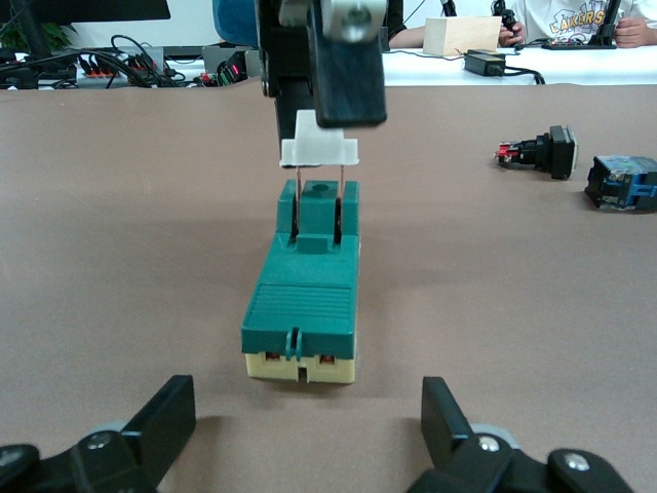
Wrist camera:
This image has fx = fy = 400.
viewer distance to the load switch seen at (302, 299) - 16.3cm.
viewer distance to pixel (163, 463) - 12.6cm.
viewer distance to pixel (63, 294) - 21.3cm.
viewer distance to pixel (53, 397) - 15.7cm.
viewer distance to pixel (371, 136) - 44.9cm.
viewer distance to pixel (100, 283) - 22.1cm.
